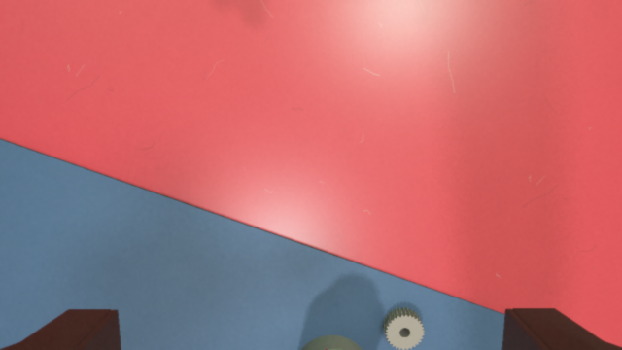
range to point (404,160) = 0.267 metres
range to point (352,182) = 0.270 metres
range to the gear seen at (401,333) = 0.283 metres
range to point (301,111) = 0.261 metres
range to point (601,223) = 0.276 metres
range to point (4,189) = 0.268 metres
